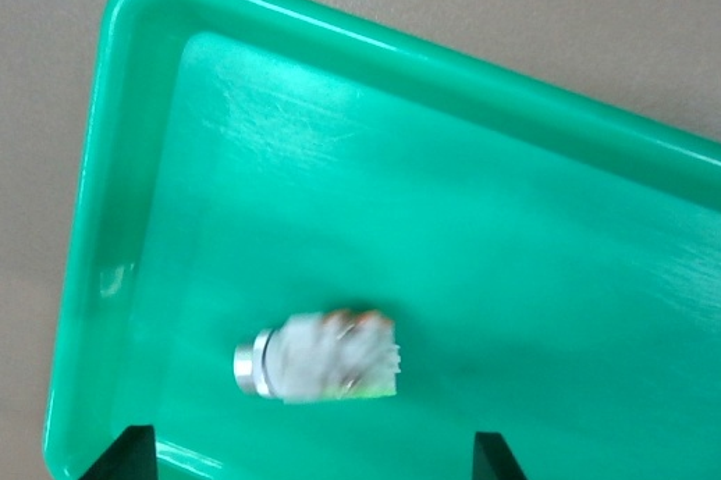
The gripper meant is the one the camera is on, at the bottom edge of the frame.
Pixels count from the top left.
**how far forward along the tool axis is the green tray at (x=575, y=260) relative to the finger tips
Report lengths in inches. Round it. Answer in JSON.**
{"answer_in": 2}

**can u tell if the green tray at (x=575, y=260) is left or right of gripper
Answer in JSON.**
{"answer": "right"}

